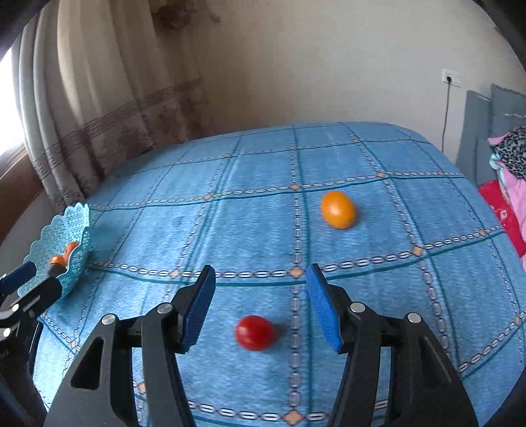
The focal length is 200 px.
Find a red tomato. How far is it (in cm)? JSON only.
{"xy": [254, 332], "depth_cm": 12.4}
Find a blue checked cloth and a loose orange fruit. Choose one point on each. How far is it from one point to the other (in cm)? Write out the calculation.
Blue checked cloth: at (230, 213), depth ≈ 25.4 cm
Loose orange fruit: at (338, 209), depth ≈ 19.0 cm
Offset across the image ≈ 11.6 cm
Depth offset = 25.4 − 19.0 = 6.4 cm
Straight-line distance = √(offset across the image² + depth offset²) = √(11.6² + 6.4²) = 13.2 cm
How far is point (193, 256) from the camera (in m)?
0.21
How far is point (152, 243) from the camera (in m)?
0.23
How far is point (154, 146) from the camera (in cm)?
60.6
